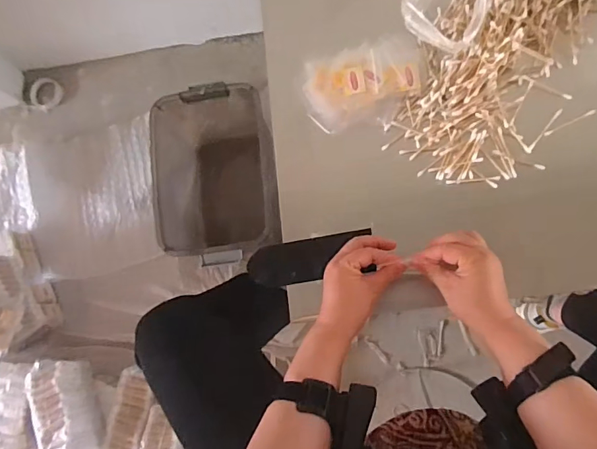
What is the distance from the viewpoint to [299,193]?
65.0 cm

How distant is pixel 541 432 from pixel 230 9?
117.7 cm

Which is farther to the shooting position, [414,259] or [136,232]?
[136,232]

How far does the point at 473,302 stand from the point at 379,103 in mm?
311

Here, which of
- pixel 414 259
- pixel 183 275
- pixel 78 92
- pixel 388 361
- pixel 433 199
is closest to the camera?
pixel 414 259

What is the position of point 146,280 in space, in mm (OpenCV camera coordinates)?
(-371, 142, 1141)

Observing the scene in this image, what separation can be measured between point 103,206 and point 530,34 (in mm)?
1039

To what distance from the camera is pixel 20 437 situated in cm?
100.0

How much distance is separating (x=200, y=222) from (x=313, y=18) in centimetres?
58.7

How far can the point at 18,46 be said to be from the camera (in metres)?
1.24

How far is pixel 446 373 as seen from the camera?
3.011 feet

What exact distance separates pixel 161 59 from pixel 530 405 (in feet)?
3.86

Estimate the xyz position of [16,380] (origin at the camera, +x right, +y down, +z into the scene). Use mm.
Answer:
(-606, 341, 1006)

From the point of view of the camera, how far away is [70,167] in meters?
1.23

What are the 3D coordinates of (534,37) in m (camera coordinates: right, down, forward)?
(0.325, -0.254, 0.611)

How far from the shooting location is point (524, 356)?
424 millimetres

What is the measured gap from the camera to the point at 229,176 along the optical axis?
1235 millimetres

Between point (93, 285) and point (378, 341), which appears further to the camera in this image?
point (93, 285)

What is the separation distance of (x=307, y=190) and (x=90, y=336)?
795 millimetres

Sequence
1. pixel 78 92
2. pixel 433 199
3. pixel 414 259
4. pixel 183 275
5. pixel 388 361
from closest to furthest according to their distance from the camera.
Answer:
1. pixel 414 259
2. pixel 433 199
3. pixel 388 361
4. pixel 183 275
5. pixel 78 92

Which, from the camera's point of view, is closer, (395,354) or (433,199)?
(433,199)

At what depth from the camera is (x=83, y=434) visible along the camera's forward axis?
95.1cm

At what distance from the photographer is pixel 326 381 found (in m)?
0.45
